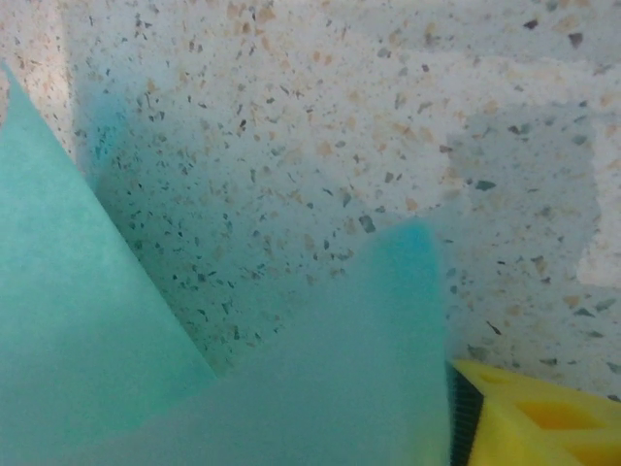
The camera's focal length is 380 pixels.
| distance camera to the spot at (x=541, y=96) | 7.5 centimeters |
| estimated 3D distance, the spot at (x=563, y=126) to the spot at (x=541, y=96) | 0.7 centimeters |
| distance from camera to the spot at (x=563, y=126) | 7.5 centimeters |
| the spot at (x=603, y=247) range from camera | 7.5 centimeters |
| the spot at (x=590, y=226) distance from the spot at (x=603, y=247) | 0.5 centimeters |
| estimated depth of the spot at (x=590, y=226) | 7.6 centimeters |
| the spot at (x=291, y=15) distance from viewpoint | 9.5 centimeters |
